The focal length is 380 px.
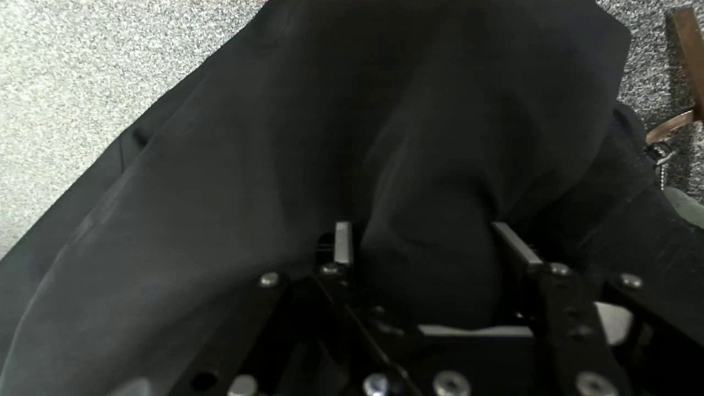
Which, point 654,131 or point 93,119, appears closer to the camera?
point 654,131

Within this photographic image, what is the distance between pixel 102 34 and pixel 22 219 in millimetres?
1224

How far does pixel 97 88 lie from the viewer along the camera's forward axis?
3.790 ft

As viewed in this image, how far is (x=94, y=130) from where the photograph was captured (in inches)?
49.30

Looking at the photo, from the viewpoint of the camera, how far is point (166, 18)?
93.9cm

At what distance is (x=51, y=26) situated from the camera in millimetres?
1110

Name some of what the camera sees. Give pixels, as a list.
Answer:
- black cloth garment [308,138]

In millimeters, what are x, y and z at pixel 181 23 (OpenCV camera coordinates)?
(-406, -429, 929)

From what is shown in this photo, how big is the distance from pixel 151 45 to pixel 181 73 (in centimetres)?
10.6

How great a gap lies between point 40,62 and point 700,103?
1653 millimetres

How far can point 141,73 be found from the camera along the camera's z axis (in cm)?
105.5

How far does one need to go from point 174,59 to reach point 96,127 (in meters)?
0.468

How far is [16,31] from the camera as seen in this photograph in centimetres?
118.1

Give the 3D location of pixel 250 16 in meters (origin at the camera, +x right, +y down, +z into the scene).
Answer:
(-0.216, -0.407, 0.847)

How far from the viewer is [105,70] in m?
1.108

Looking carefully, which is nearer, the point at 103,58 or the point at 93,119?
the point at 103,58

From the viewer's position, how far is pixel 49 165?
1.458 m

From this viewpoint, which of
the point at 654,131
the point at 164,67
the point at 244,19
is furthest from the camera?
the point at 164,67
